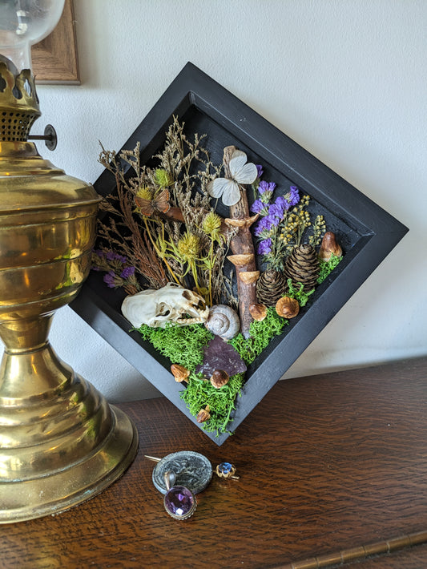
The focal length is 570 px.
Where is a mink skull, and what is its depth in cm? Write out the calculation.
Pixel: (165, 307)
Edge pixels: (122, 308), (206, 306)
Size in pixels = sqrt((206 - 122)^2 + (308 - 306)^2) = 84 px
Physical size ≈ 6.3 cm
Depth = focal length * physical size / size in pixels = 570 * 6.3 / 84 = 42.8 cm
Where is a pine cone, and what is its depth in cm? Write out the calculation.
Pixel: (303, 267)
Edge pixels: (302, 245), (306, 292)
Size in pixels = sqrt((306 - 302)^2 + (292 - 245)^2) = 47 px
Physical size ≈ 3.5 cm
Depth = focal length * physical size / size in pixels = 570 * 3.5 / 47 = 42.4 cm
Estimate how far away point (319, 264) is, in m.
0.42
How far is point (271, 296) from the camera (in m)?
0.42
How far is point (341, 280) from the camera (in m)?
0.41
